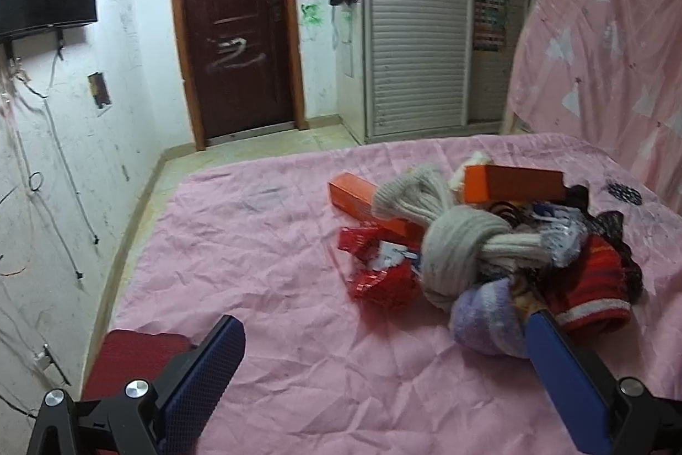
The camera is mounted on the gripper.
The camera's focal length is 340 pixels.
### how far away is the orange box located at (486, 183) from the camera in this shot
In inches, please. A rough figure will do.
8 inches

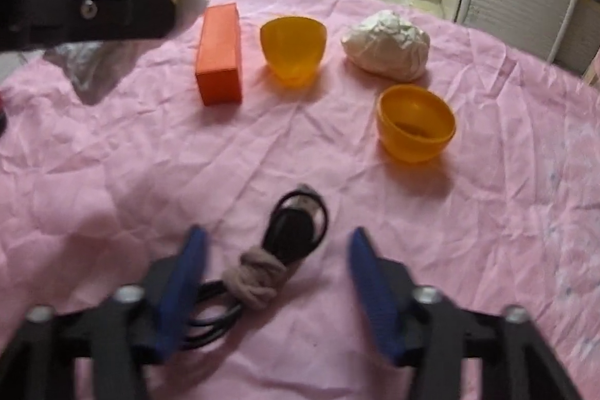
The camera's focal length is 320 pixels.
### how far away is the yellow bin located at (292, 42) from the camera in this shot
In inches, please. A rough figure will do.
7 inches

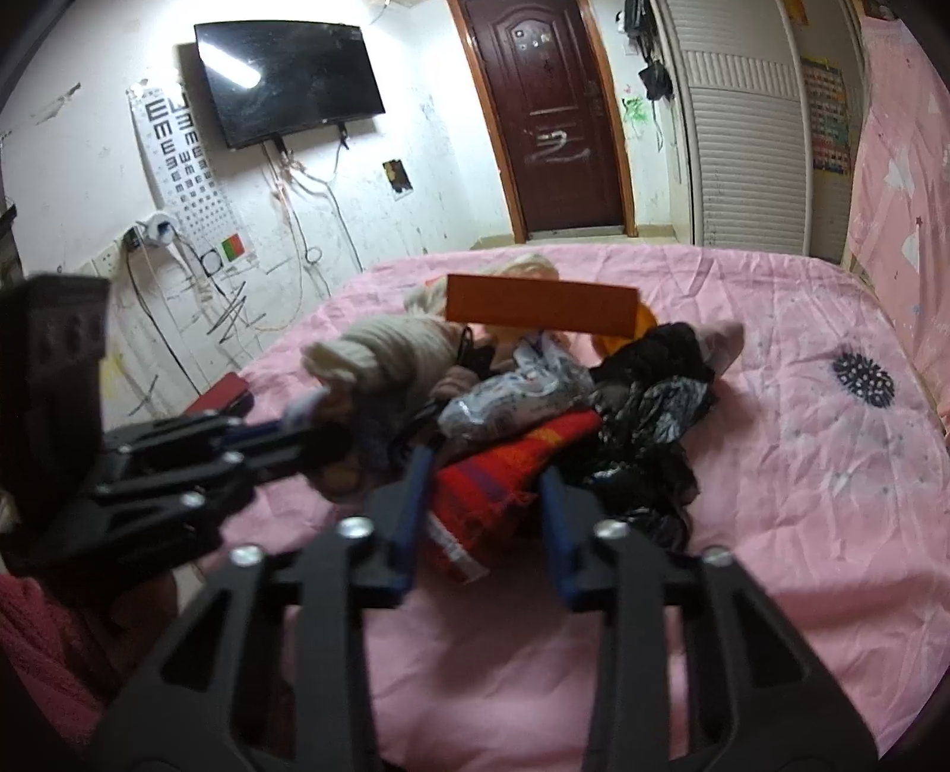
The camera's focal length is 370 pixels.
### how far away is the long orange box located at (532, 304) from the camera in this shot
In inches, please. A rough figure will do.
6 inches

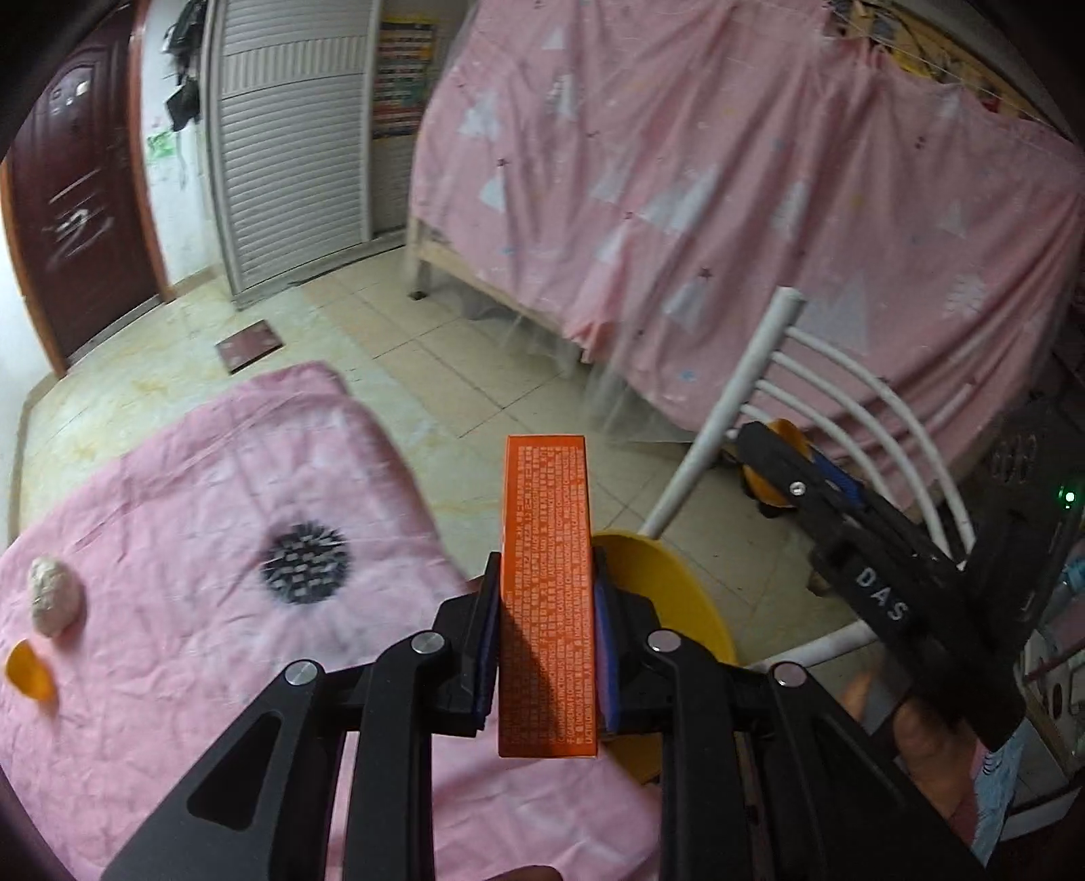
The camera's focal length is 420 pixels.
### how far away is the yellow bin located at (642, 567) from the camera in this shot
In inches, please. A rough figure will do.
16 inches

